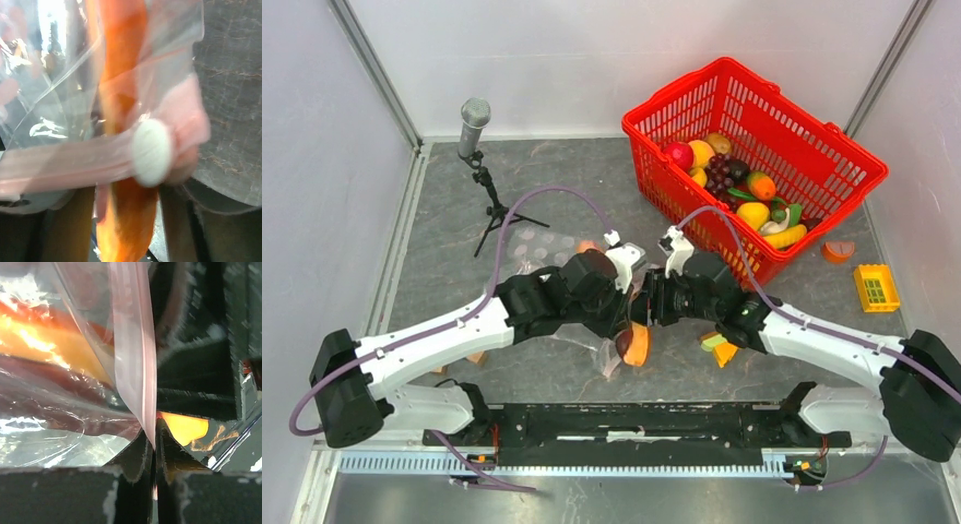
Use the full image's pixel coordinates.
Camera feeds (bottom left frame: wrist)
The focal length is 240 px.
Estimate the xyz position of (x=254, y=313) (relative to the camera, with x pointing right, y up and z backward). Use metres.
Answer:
(0.037, 0.024, -0.067)

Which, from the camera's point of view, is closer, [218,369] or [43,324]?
[218,369]

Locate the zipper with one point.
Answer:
[133, 344]

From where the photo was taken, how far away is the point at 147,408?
0.435ft

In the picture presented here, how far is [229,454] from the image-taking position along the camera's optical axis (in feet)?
1.070

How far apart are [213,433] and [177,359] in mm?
244

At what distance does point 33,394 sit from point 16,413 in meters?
0.027

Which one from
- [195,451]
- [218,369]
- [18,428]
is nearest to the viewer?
[218,369]

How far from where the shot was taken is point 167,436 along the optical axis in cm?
11.1

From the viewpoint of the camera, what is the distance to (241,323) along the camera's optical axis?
0.071 meters

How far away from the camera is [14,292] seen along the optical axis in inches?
9.71

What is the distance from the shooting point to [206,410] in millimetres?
123

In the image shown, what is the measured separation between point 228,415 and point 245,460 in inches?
10.34

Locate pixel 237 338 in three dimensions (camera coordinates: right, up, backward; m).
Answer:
(0.036, 0.018, -0.076)

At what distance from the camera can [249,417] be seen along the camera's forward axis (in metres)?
0.325

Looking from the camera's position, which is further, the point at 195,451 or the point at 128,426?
the point at 195,451

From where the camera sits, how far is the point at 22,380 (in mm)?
260

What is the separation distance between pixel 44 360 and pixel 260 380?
0.218m
